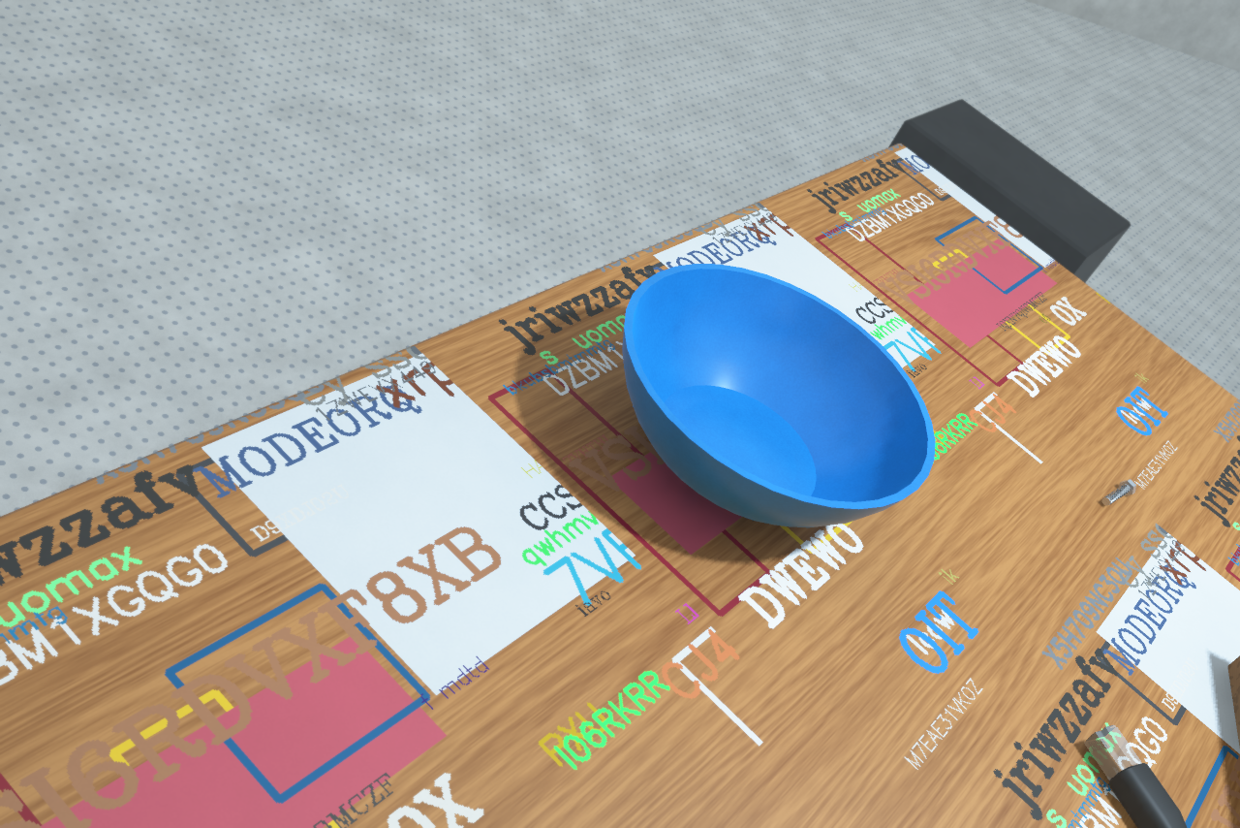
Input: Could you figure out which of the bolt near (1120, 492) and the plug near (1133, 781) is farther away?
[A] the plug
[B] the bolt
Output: [B]
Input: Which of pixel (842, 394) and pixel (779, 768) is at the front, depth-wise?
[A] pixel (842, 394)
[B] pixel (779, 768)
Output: [B]
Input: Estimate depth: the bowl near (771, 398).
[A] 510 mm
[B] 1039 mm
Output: [A]
